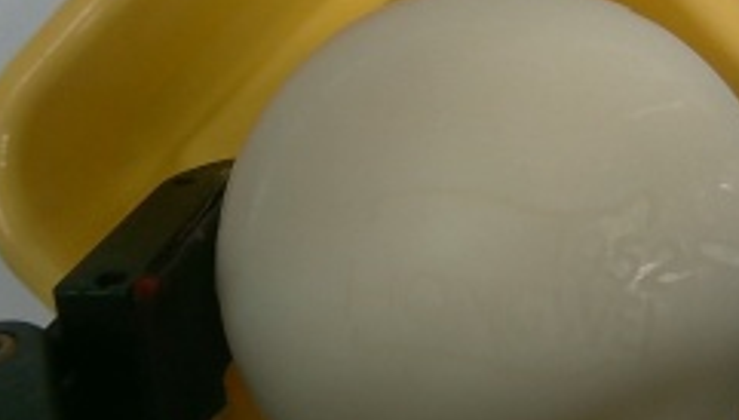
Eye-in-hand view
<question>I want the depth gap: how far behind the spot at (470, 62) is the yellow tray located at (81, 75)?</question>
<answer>Along the optical axis, the yellow tray located at (81, 75) is offset behind the spot at (470, 62) by 2.1 cm.</answer>
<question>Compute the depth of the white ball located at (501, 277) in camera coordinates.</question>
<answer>The depth of the white ball located at (501, 277) is 6.6 cm.</answer>
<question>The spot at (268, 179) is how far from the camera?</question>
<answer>From the look of it, the spot at (268, 179) is 7.5 cm from the camera.</answer>
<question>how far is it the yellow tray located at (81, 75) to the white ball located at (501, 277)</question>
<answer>A straight line from the yellow tray located at (81, 75) to the white ball located at (501, 277) would be 6.1 cm long.</answer>
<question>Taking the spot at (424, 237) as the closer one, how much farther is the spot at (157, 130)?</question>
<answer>Along the depth axis, the spot at (157, 130) lies beyond the spot at (424, 237) by 4.3 cm.</answer>
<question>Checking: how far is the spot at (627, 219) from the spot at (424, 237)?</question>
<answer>As the crow flies, the spot at (627, 219) to the spot at (424, 237) is 2.1 cm.</answer>
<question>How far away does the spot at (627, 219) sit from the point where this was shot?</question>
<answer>The camera's distance to the spot at (627, 219) comes out to 6.6 cm.</answer>
